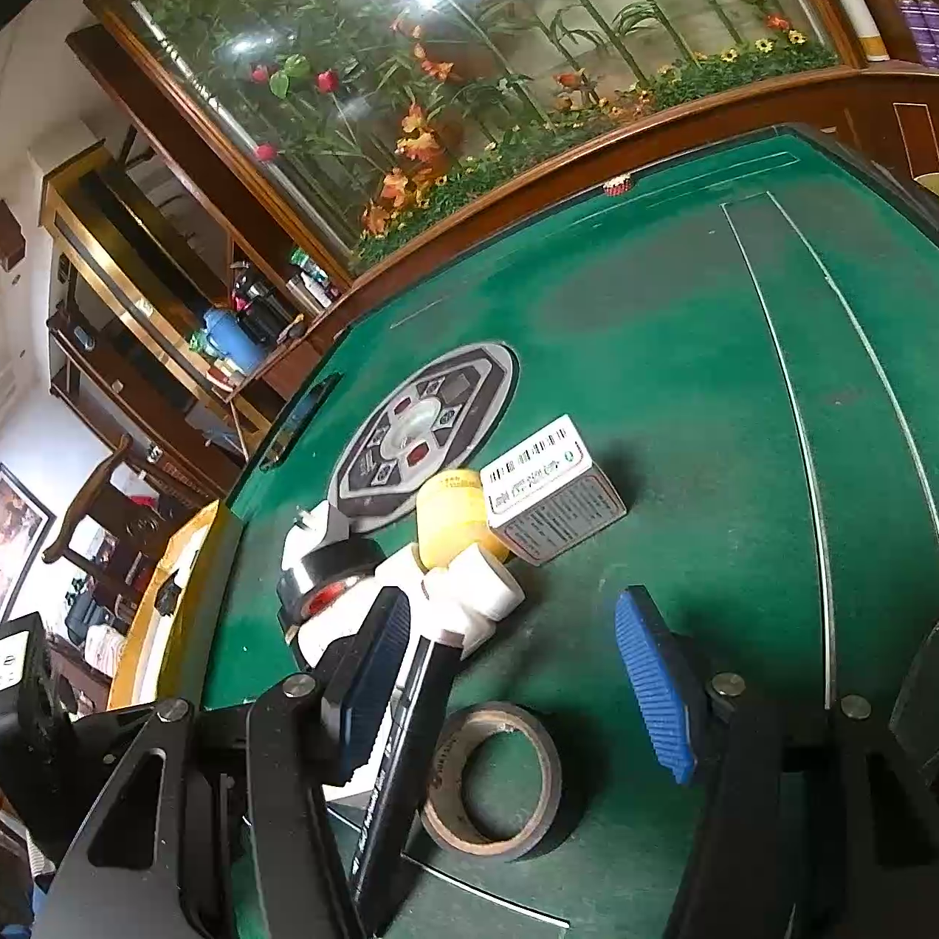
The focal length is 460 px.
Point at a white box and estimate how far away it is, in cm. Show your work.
Location: (546, 494)
Edges: (490, 529), (595, 464)
Apparent span = √((595 - 490)² + (529 - 464)²) = 123 px
Actual span ≈ 4.6 cm
Distance from the camera = focal length · actual span / apparent span = 460 · 4.6 / 123 = 17.2 cm
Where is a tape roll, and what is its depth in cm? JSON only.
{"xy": [448, 824], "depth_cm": 11.8}
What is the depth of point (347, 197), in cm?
127.0
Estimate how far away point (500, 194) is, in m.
1.090
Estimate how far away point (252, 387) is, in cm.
200.5
